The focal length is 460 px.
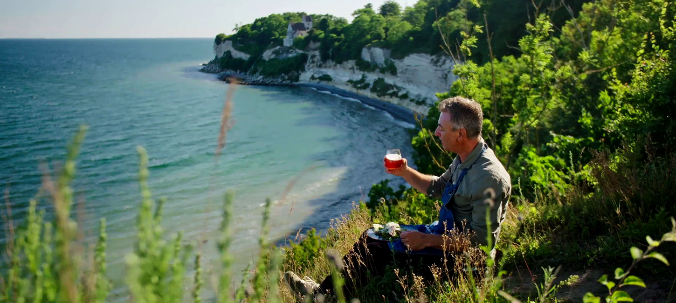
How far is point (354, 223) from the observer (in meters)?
5.00

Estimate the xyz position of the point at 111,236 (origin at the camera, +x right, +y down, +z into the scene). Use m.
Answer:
(-8.67, 3.24, 17.66)

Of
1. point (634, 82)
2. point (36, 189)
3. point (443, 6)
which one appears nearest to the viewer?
point (634, 82)

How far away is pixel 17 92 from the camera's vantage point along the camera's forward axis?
60.2 m

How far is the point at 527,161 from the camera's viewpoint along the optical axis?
6.51 m

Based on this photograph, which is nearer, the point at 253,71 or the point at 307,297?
the point at 307,297

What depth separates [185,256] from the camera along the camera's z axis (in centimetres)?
139

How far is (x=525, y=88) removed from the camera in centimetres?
809

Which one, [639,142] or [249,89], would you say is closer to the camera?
[639,142]

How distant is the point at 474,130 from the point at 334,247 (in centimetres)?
206

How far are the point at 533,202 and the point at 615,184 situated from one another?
53.0 inches

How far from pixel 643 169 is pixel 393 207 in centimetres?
408

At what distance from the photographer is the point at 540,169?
229 inches

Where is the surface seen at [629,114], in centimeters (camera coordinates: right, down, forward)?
(355, -45, 562)

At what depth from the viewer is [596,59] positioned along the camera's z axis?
7758 mm

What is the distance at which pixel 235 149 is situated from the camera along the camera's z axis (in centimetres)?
3281

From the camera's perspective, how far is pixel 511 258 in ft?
11.9

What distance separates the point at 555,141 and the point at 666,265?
13.4 ft

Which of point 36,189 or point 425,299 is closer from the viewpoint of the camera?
point 425,299

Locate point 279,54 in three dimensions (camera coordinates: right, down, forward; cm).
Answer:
(-959, -1598, 7612)

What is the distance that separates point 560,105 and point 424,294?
12393 mm

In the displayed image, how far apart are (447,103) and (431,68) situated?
1696 inches

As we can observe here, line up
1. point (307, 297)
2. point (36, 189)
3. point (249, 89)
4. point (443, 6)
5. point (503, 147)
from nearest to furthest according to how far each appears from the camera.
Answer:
point (307, 297), point (503, 147), point (36, 189), point (443, 6), point (249, 89)
